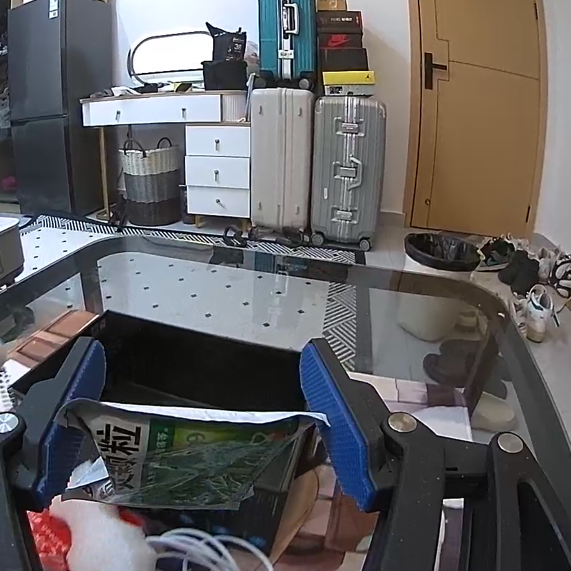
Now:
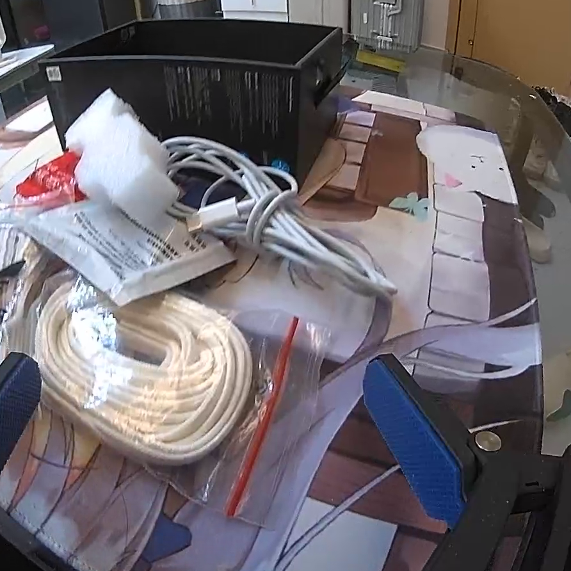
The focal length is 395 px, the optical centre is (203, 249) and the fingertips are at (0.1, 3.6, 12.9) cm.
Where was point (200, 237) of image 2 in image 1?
out of view
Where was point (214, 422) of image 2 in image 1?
out of view
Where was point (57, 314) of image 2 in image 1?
out of view
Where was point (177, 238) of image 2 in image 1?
out of view
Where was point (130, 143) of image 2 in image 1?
[126, 566]
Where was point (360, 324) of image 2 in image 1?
out of view
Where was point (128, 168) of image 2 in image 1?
out of view
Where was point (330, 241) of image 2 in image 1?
out of view
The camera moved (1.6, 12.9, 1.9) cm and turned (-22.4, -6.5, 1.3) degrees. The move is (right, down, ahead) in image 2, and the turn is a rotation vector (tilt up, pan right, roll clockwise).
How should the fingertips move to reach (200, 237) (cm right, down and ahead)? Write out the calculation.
In image 1: out of view, so can't triangulate
Estimated depth ≈ 17.1 cm
Right of the camera = (x − centre x) × depth ÷ focal length = (200 − 203) × 17.1 ÷ 395 = -0.1 cm
Down from the camera = (y − centre y) × depth ÷ focal length = (237 − 249) × 17.1 ÷ 395 = -0.5 cm
Offset = (right, down, depth) − fingertips = (-0.1, -0.5, 17.1) − (0.1, 3.6, 12.9) = (-0.2, -4.1, 4.2) cm
Would the fingertips close on that exact spot? no
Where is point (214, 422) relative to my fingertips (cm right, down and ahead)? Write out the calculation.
In image 1: out of view, so can't triangulate
Estimated depth ≈ 11.4 cm
Right of the camera ≈ 0.3 cm
Down from the camera ≈ 5.4 cm
Offset = (right, down, depth) − fingertips = (0.3, 5.4, 11.4) − (0.1, 3.6, 12.9) = (0.2, 1.8, -1.5) cm
Would the fingertips close on that exact spot? maybe
